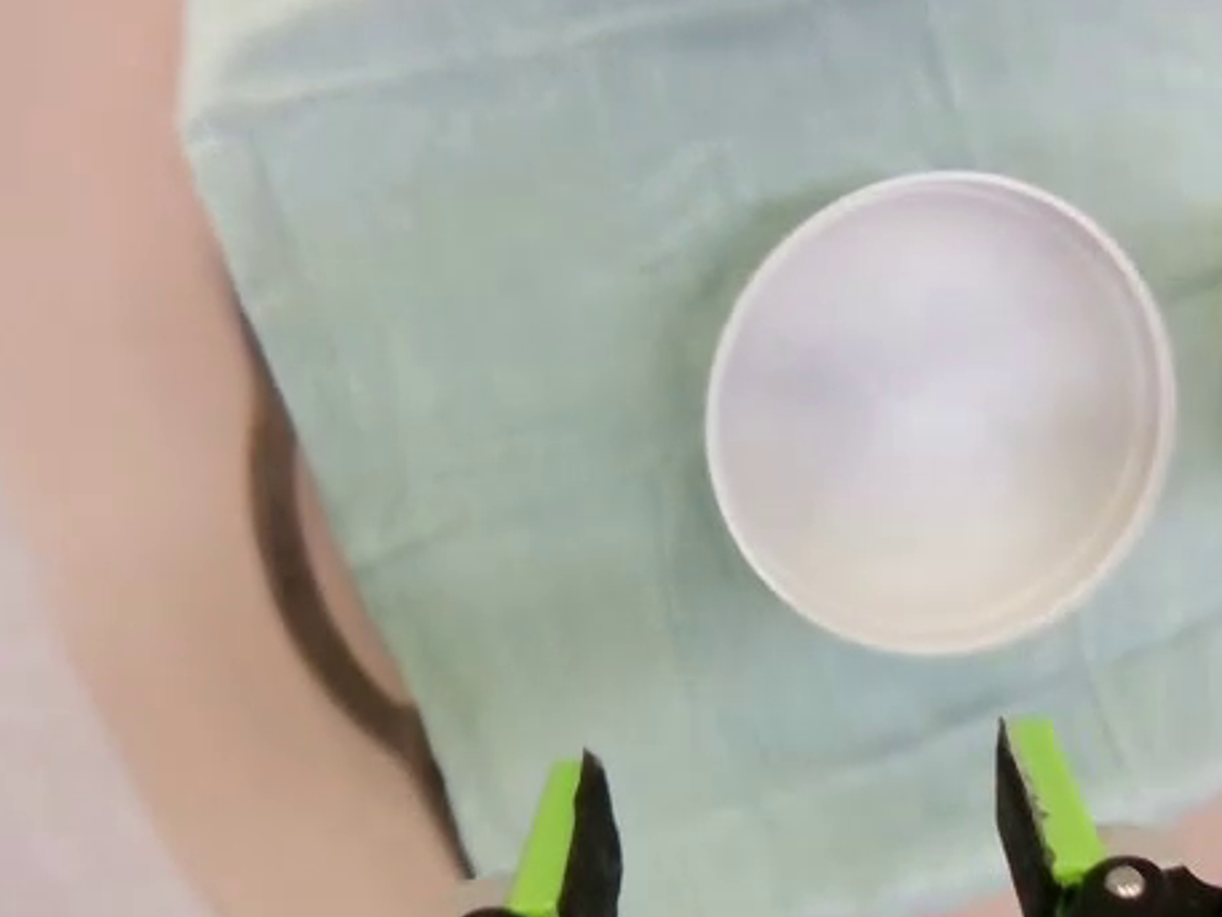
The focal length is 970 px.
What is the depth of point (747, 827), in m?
0.280
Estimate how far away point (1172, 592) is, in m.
0.302
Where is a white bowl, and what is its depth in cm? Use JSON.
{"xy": [937, 410], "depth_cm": 26.3}
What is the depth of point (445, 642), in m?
0.261
